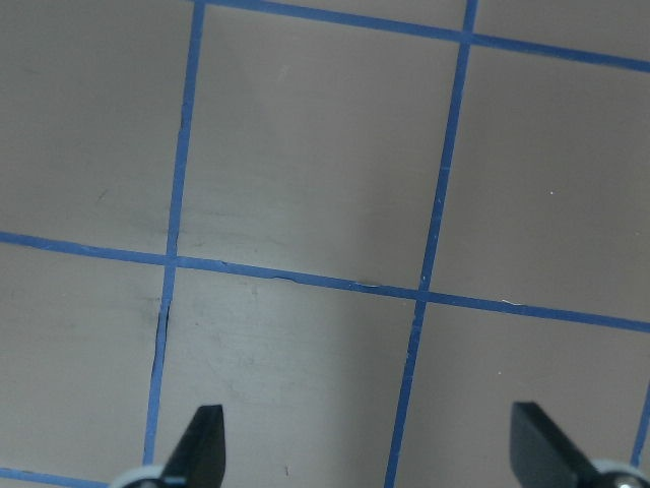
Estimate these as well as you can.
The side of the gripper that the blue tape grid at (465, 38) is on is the right.
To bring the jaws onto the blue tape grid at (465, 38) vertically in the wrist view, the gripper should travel 22 cm up.
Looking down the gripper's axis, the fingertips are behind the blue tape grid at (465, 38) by 28 cm.
